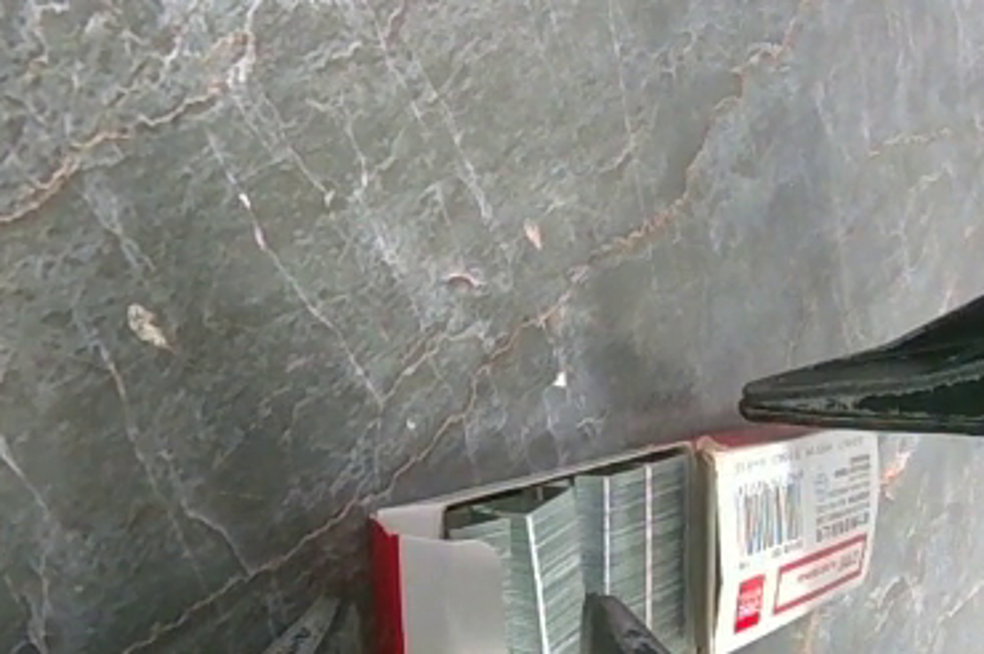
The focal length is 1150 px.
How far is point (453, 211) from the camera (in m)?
0.16
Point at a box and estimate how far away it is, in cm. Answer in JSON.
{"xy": [785, 479], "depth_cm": 21.7}
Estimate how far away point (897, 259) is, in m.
0.31
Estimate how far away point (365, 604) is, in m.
0.16
